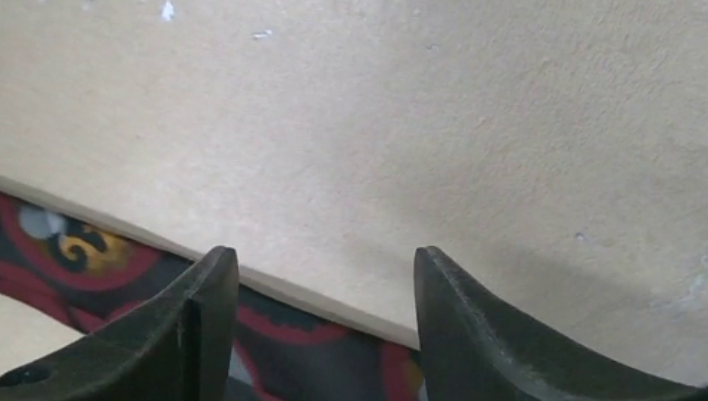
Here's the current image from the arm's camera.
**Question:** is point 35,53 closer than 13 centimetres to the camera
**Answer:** no

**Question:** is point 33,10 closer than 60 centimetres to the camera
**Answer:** yes

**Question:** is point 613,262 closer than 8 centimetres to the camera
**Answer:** no

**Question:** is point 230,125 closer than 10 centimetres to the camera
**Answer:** no

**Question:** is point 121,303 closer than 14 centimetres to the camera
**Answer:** no

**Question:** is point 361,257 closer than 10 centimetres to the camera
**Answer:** no

